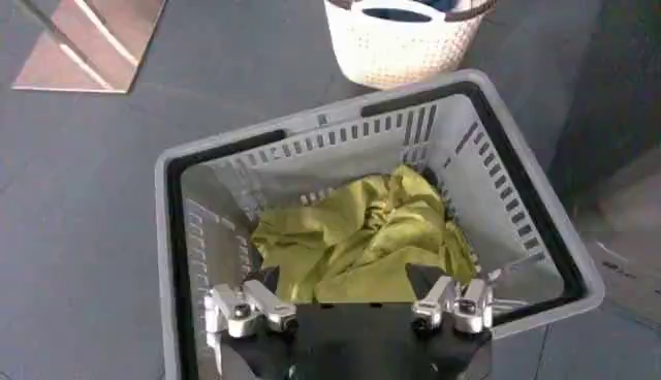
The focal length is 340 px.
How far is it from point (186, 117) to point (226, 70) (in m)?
0.138

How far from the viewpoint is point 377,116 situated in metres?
0.440

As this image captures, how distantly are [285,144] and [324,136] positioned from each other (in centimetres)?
5.3

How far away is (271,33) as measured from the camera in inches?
30.74

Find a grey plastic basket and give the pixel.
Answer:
(516, 223)

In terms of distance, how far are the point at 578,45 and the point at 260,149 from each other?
2.191ft

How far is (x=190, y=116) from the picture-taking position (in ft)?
2.378

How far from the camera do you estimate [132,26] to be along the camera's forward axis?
864 mm

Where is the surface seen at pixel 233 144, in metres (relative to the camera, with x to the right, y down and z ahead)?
(-0.119, -0.058, 0.428)

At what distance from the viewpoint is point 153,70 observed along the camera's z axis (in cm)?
79.4

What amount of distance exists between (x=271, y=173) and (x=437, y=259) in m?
0.258

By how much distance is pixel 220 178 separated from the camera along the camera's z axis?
465 mm

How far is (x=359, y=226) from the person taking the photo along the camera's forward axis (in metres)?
0.516

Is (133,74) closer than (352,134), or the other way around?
(352,134)

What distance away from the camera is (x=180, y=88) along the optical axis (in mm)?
761

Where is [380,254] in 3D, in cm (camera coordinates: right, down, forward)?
(7.2, 8.8, 47.0)

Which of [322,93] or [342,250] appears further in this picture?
[322,93]
